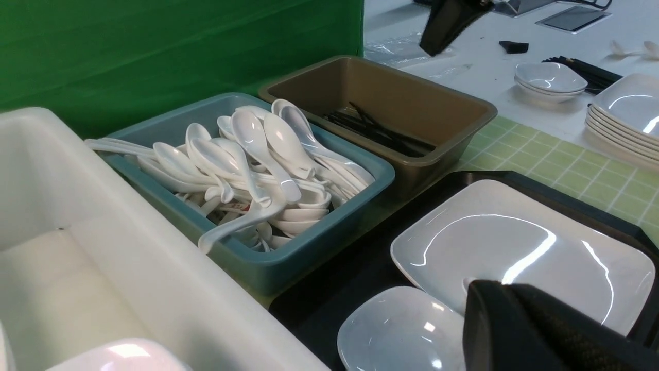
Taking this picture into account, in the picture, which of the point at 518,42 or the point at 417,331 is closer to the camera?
the point at 417,331

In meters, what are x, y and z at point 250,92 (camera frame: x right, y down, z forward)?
(-0.130, -0.160, 0.755)

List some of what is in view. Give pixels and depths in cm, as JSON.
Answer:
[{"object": "plate", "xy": [515, 247], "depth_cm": 57.4}]

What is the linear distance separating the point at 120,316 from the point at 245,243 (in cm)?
14.3

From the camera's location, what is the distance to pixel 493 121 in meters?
0.853

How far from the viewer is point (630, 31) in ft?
4.328

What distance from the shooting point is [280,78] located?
2.478 feet

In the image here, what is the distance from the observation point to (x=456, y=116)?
738 millimetres

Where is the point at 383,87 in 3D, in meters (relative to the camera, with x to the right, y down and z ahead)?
(0.092, -0.180, 0.811)

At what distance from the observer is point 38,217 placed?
547 mm

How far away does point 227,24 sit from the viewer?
0.673 m

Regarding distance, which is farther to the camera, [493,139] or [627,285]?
[493,139]

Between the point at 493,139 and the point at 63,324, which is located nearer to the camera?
the point at 63,324

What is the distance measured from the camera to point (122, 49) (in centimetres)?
58.3

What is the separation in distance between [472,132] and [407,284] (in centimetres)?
24.3

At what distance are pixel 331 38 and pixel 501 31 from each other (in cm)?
66.6

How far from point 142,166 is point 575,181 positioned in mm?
615

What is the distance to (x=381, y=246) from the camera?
56.9 centimetres
